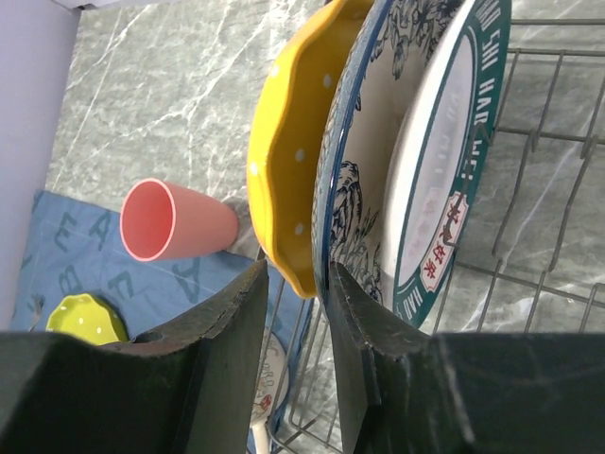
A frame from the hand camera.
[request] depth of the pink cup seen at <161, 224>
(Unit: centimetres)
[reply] ~39.4 cm
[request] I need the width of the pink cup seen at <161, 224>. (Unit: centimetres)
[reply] ~7.1 cm
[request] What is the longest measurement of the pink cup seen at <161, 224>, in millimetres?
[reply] ~113 mm
